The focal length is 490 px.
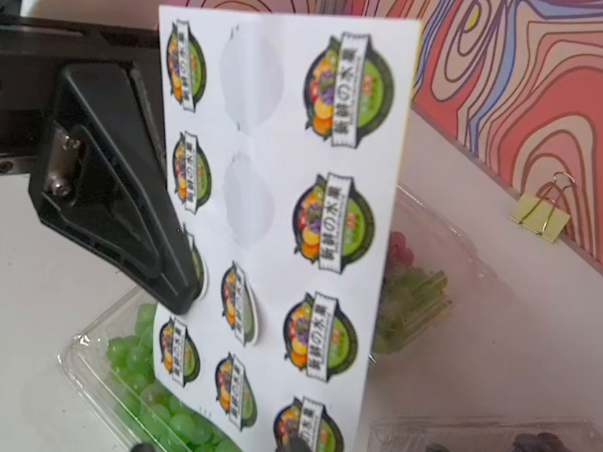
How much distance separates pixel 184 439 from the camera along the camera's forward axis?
1.100 ft

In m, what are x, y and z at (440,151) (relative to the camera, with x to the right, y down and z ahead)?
(0.183, -0.098, 0.703)

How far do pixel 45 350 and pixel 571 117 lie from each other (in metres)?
0.605

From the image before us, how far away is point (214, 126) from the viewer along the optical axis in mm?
130

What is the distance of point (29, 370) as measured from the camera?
393 millimetres

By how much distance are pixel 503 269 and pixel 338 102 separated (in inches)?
20.31

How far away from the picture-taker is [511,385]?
18.98 inches

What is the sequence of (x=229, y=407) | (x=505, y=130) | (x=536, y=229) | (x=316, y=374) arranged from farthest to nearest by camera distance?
(x=505, y=130) → (x=536, y=229) → (x=229, y=407) → (x=316, y=374)

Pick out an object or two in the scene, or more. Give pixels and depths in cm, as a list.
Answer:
- sticker sheet [293,172]: 11.6 cm
- green grape box [145,415]: 34.8 cm

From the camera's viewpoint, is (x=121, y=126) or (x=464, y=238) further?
(x=464, y=238)

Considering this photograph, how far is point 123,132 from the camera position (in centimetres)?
15.4

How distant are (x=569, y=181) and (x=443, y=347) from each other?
0.279 metres

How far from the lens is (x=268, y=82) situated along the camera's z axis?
113 mm

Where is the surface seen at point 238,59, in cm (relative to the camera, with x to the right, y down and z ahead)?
(-1.6, -3.8, 11.7)

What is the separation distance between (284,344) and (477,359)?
40.4cm

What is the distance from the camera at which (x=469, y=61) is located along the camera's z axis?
70.0 cm

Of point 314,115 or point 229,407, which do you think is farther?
point 229,407

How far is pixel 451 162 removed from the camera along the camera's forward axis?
2.262 feet
